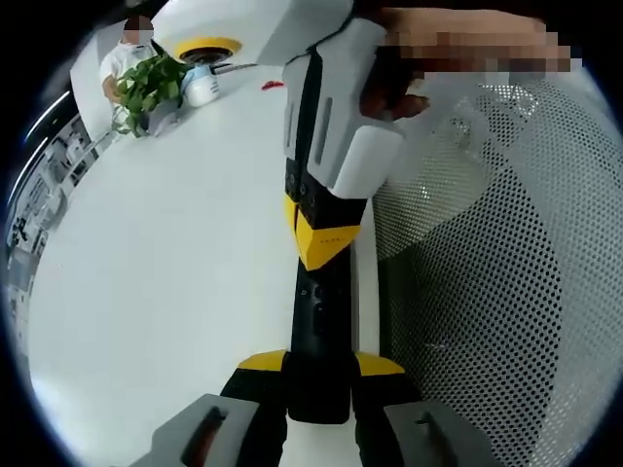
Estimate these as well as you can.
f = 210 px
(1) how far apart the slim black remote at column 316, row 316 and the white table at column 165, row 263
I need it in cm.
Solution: Roughly 16.1 cm.
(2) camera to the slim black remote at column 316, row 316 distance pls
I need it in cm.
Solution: 11.1 cm.
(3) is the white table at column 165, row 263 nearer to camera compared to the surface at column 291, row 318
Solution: No
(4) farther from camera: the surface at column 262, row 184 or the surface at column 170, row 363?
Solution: I think the surface at column 262, row 184.
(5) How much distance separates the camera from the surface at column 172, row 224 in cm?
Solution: 18.4 cm from the camera.
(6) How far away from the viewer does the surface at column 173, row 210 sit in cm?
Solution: It's 19.5 cm away.
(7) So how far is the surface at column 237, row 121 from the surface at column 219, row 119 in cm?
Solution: They're about 6.5 cm apart.
